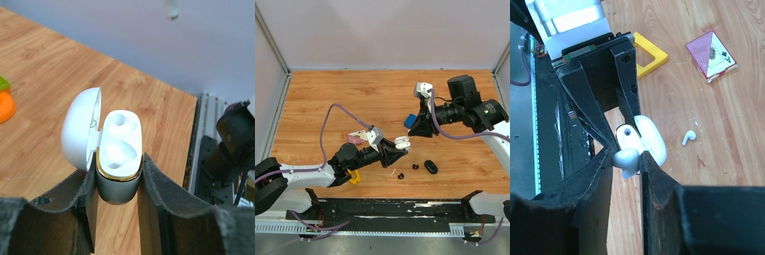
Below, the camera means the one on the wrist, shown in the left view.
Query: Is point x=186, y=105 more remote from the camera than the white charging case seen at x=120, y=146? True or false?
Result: true
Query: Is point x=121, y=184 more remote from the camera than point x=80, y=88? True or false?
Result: false
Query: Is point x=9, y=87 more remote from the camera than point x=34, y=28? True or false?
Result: false
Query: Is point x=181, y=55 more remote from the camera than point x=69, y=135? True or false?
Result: true
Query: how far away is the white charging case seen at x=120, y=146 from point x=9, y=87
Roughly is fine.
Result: 37 cm
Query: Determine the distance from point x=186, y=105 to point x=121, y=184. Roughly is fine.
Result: 55 cm
